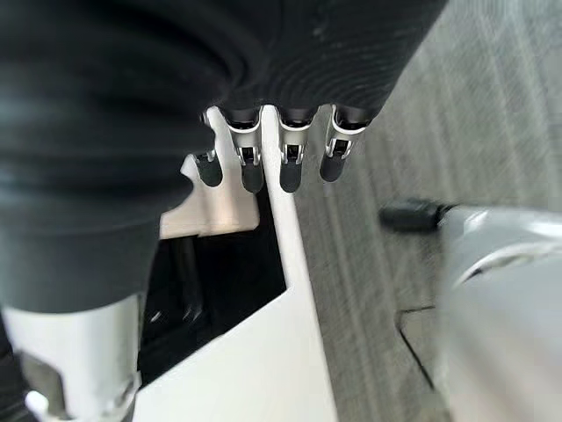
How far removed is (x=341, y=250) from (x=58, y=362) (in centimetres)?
65.9

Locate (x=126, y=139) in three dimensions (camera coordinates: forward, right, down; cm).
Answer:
(5.2, -2.6, -1.6)

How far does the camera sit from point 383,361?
0.678 m

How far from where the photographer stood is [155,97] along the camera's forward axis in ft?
0.167

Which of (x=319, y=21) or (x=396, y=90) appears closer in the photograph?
(x=319, y=21)

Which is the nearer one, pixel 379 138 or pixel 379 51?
pixel 379 51

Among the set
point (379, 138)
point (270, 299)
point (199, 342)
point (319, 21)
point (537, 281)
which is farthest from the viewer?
point (379, 138)

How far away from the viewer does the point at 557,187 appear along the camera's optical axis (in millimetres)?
501

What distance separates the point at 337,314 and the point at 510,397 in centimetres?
58.2

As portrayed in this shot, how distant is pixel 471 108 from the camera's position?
543mm

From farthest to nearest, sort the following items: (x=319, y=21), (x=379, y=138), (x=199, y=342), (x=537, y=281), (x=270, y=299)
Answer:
1. (x=379, y=138)
2. (x=270, y=299)
3. (x=199, y=342)
4. (x=537, y=281)
5. (x=319, y=21)

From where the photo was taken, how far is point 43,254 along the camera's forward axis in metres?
0.061

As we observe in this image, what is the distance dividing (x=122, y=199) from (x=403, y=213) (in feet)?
2.004

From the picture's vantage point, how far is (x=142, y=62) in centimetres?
4.6

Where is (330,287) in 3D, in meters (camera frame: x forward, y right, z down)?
(0.712, 0.164, 0.156)

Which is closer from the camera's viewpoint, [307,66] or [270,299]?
[307,66]

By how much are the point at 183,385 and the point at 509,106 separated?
70.6 cm

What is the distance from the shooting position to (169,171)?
66mm

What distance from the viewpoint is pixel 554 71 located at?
48.2 centimetres

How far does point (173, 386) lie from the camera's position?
28.8 centimetres

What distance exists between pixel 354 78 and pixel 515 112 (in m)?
0.650

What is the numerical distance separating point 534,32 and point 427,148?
25.7cm

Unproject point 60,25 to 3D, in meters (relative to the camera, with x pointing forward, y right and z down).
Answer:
(0.040, -0.030, -0.030)
